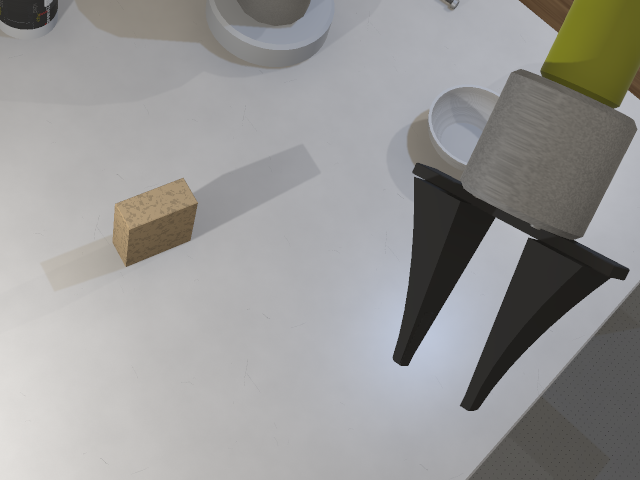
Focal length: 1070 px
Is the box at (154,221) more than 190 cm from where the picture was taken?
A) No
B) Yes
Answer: A
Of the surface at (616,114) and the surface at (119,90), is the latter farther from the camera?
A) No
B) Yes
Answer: B
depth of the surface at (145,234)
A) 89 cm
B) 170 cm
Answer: A
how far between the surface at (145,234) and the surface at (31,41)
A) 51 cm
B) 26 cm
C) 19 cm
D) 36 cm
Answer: B
